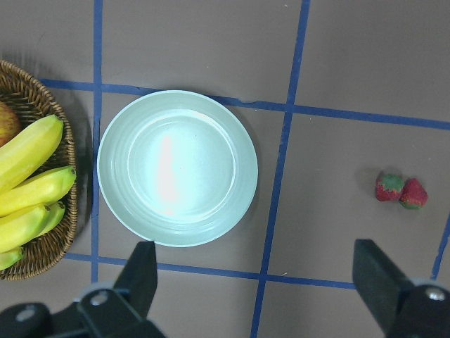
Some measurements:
Question: am i left of the strawberry @ <415, 196>
(Y/N)
Answer: Y

Question: side-to-side offset of the plate @ <177, 163> from fingertips
(Unit: centimetres) Positive means right.
Answer: -9

Question: Give the along-axis distance from the fingertip plane to the strawberry @ <415, 196>. (Unit: centimetres)
Answer: 25

